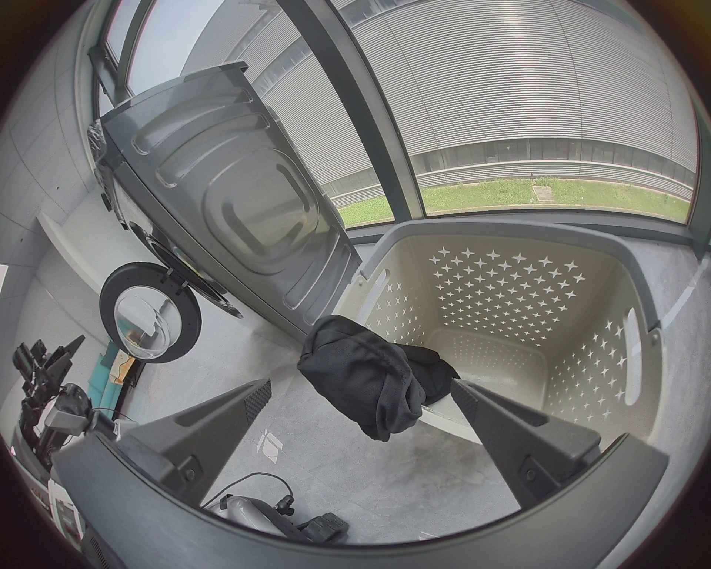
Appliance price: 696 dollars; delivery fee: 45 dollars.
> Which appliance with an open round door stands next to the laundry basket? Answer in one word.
Washer
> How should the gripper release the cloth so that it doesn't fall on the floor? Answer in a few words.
Move it fully over the basket first
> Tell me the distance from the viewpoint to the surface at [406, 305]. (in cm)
38.7 cm.
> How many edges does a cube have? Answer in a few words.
Twelve edges
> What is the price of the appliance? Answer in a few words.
696 dollars
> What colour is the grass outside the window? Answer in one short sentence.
The grass is green.
